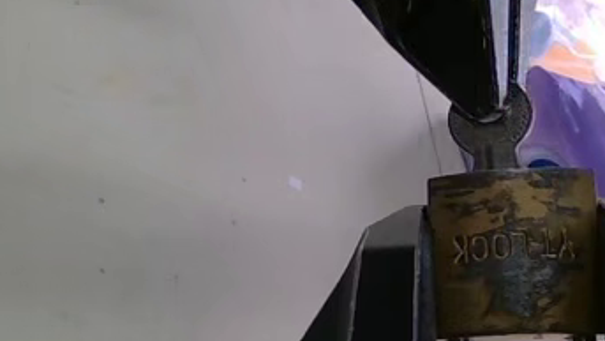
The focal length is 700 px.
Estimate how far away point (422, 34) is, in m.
0.105
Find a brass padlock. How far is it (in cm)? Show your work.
Position in the image: (514, 232)
Edges: (511, 171), (517, 332)
Apparent span = sqrt((517 - 511)^2 + (332 - 171)^2) = 161 px
Real span: about 2.2 cm
Distance = focal length * real span / apparent span = 700 * 2.2 / 161 = 9.6 cm
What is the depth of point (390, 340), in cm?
6.7
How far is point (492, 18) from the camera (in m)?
0.101
